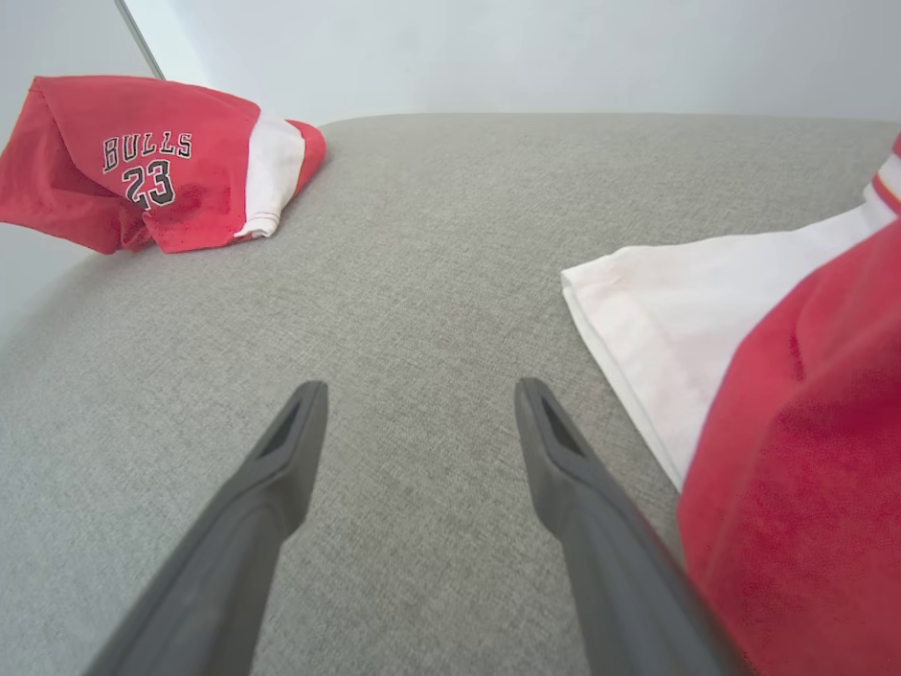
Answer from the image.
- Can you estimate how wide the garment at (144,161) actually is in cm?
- 12.6 centimetres
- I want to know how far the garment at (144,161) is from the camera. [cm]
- 31.0 centimetres
